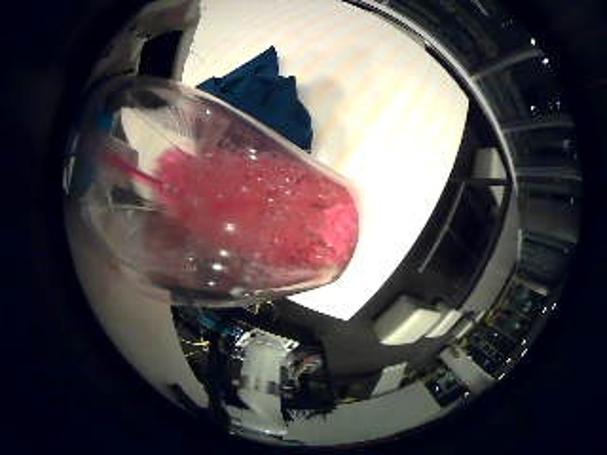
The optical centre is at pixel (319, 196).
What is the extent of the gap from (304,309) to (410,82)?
5.397 feet

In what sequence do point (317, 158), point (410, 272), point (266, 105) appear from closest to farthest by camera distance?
point (266, 105), point (317, 158), point (410, 272)

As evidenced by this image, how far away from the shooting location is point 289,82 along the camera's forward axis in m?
0.246

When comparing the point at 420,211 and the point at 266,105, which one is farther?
the point at 420,211

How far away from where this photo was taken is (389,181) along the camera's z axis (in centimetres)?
32.1

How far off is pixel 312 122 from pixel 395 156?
0.212 m

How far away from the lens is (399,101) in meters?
0.320

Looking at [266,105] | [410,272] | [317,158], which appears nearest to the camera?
[266,105]

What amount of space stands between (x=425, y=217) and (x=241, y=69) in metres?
0.616

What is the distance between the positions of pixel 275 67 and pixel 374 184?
36.2 cm

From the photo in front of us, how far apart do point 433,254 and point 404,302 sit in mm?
569

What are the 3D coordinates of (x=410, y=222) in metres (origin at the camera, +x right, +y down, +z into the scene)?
(0.223, 0.089, 0.332)

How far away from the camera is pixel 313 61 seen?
0.290 m

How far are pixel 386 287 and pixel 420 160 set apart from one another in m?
1.339

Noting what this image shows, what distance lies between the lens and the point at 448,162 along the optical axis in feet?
1.132

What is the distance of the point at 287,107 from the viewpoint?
0.244m

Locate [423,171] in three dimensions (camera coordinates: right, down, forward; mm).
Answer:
(264, -46, 333)

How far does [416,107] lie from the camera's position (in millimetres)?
327

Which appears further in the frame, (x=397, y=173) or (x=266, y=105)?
(x=397, y=173)

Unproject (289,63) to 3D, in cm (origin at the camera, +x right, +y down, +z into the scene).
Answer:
(-9.1, -31.9, 28.2)

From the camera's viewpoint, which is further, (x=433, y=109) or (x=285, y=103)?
(x=433, y=109)

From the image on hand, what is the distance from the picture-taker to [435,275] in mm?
1200

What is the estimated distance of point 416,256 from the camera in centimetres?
116.2
